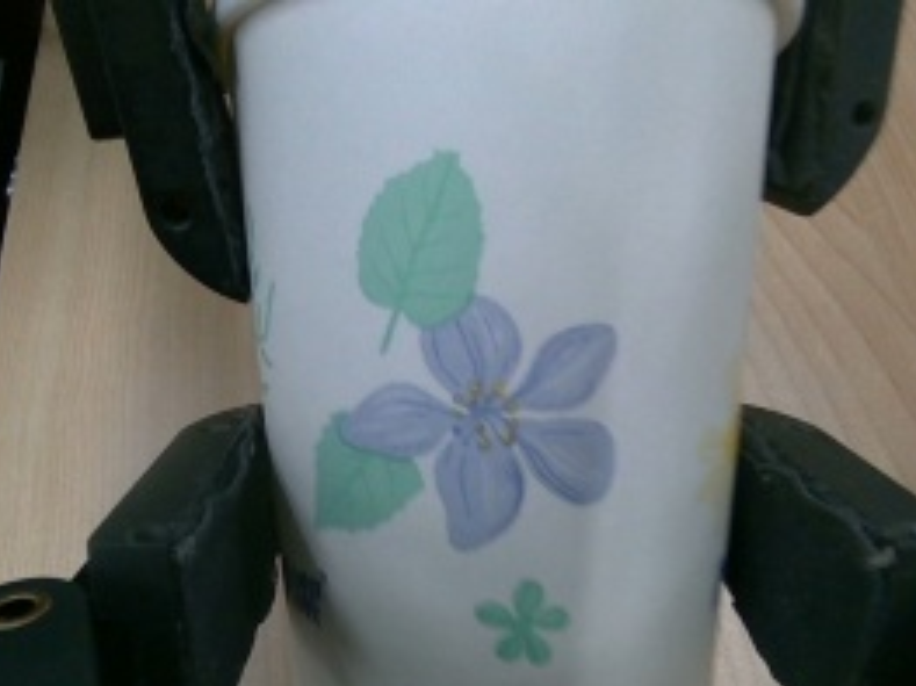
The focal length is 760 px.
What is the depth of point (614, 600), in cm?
6.9
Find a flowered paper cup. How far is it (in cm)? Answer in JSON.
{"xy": [506, 147], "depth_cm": 5.8}
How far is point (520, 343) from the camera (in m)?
0.062
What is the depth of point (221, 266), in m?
0.087
